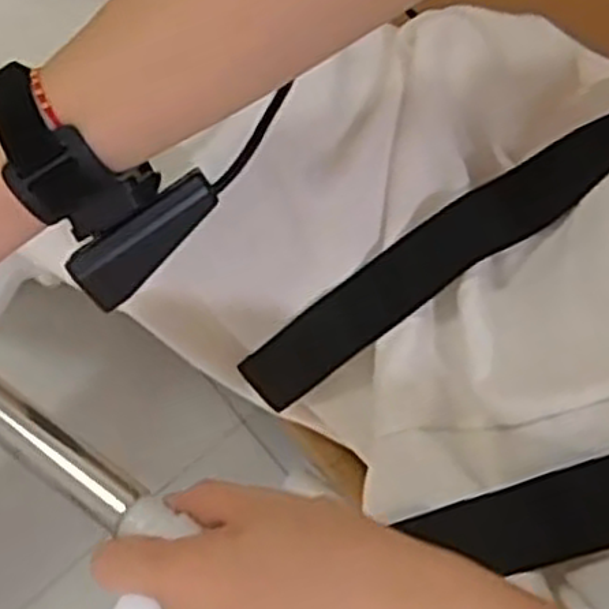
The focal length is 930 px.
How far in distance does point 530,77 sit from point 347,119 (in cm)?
8.5

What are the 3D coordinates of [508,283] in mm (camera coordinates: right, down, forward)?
(90, -10, 425)

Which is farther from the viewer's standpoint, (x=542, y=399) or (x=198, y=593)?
(x=542, y=399)

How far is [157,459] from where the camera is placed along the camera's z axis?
32.60 inches

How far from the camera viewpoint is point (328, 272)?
443 mm

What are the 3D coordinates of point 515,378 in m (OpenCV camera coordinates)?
(0.086, 0.030, 0.397)

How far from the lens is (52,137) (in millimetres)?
336

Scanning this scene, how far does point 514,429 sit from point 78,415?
53.1 cm

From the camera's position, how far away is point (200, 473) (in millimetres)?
823

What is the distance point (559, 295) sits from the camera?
398 millimetres

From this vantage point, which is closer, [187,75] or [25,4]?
[187,75]

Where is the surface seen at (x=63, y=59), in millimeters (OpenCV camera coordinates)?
(-90, -92, 334)

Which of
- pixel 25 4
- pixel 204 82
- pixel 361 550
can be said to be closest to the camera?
pixel 361 550

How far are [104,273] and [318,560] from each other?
0.501ft

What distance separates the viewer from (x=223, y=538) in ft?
1.049

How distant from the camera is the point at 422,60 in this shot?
1.424 feet

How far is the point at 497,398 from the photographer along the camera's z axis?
397 mm

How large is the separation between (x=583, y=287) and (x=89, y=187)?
7.94 inches

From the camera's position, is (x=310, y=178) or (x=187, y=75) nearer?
(x=187, y=75)

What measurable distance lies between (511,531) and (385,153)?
6.78 inches

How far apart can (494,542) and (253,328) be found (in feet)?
0.487

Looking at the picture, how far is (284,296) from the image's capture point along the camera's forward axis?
0.452m

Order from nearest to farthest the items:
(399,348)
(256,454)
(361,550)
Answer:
(361,550), (399,348), (256,454)
